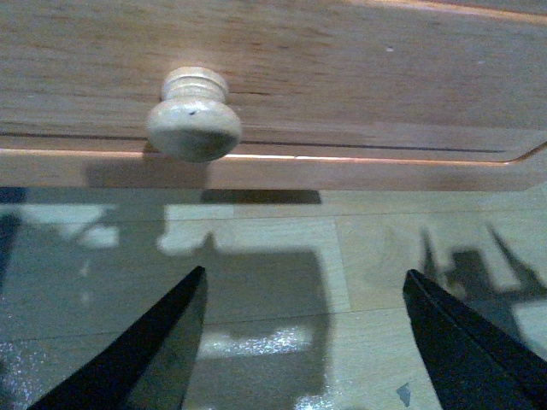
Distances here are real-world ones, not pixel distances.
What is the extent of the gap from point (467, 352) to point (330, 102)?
3.06 inches

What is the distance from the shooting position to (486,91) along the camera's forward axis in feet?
0.351

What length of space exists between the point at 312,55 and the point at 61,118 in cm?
8.2

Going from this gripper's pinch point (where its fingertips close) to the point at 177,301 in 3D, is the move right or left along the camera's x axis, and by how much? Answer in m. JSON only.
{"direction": "left", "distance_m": 0.032}

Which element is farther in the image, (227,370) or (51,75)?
(227,370)

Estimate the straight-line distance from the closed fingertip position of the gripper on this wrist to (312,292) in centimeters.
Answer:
31.8

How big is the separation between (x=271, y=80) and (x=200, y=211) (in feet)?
1.138

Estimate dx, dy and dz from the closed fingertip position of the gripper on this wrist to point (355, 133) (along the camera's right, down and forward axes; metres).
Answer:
(0.022, -0.050, 0.027)

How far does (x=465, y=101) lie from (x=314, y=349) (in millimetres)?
332

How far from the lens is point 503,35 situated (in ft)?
0.280

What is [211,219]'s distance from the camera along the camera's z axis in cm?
42.3

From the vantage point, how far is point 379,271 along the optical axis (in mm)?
432

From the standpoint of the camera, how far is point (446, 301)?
8.5 centimetres

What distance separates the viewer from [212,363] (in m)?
0.358

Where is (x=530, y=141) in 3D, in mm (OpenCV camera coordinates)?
(110, -29, 145)

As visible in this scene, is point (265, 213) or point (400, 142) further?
point (265, 213)

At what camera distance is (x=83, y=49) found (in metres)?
0.083

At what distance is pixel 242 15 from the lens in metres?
0.077

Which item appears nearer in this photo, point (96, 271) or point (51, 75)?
point (51, 75)

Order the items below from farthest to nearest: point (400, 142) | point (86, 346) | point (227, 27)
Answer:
1. point (86, 346)
2. point (400, 142)
3. point (227, 27)

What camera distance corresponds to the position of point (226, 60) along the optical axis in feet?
0.291

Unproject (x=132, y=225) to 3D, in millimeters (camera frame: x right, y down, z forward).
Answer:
(-168, 19, 404)

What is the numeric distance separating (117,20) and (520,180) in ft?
0.653

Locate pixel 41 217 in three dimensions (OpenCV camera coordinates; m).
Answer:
(-0.266, 0.009, 0.388)

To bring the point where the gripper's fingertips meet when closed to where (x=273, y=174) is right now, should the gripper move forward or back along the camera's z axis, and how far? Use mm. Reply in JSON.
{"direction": "forward", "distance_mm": 52}

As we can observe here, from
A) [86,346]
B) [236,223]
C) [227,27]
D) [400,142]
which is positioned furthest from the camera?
[236,223]
